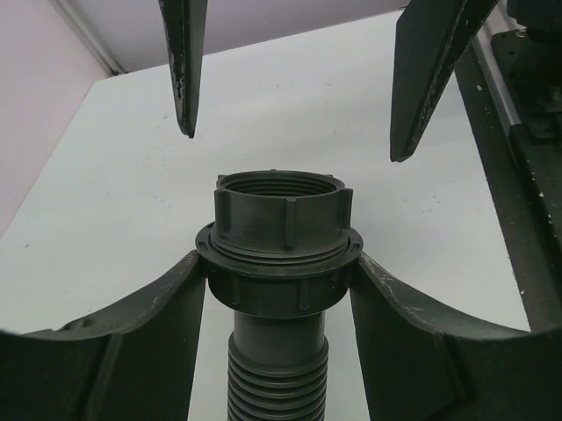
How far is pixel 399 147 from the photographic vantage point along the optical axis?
15.7 cm

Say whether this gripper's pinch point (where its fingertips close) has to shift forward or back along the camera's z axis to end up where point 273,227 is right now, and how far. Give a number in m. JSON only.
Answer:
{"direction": "back", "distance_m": 0.028}

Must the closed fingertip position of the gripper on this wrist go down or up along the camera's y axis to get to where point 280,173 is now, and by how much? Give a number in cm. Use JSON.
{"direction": "up", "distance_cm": 3.7}

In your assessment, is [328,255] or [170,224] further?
[170,224]

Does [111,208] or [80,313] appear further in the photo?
[111,208]

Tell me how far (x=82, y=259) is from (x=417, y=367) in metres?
0.501

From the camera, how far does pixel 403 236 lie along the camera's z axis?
1.184 feet

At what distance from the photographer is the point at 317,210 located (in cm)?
12.5

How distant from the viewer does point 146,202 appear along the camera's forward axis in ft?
1.630

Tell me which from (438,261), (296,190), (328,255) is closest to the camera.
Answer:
(328,255)

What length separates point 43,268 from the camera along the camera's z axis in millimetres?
481

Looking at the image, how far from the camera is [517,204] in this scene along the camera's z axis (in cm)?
34.5

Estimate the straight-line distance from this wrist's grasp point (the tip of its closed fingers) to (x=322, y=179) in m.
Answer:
0.039

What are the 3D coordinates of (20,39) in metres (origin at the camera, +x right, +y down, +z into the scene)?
(-0.464, -0.307, 0.599)

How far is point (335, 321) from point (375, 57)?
0.417 metres

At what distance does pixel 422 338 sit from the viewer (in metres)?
0.072

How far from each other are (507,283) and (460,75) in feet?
0.983

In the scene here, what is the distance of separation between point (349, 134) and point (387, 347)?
398 millimetres

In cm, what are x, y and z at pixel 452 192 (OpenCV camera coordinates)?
(18.4, -2.3, 37.3)

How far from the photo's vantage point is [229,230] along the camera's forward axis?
13.0 centimetres

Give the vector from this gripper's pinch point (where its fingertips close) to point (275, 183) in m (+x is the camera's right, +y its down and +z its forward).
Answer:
(-0.002, -0.032, 0.017)

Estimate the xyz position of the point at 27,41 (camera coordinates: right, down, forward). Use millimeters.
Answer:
(-461, -309, 612)

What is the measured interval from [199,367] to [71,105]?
2.040ft

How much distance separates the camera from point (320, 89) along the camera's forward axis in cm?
53.0

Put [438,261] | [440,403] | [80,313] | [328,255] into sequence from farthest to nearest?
[80,313] → [438,261] → [328,255] → [440,403]

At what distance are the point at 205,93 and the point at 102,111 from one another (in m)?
0.229
